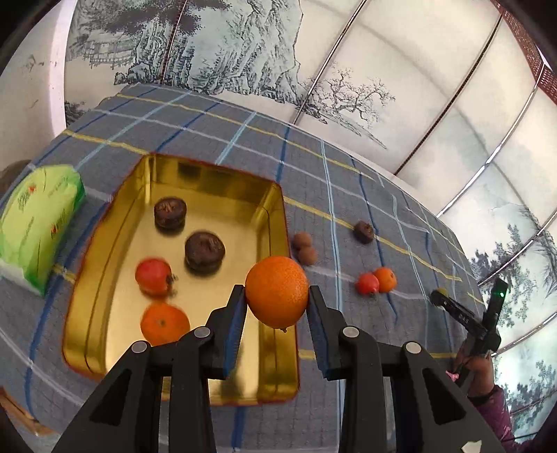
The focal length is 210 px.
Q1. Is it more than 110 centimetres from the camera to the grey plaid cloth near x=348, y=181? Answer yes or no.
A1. no

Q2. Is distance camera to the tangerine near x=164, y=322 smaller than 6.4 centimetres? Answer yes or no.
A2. no

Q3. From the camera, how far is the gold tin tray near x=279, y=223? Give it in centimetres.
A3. Maybe 23.5 centimetres.

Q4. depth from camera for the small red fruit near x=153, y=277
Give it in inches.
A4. Looks like 6.1 inches.

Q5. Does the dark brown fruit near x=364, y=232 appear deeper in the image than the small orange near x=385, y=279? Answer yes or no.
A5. yes

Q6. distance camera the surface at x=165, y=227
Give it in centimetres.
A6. Around 20.9 centimetres.

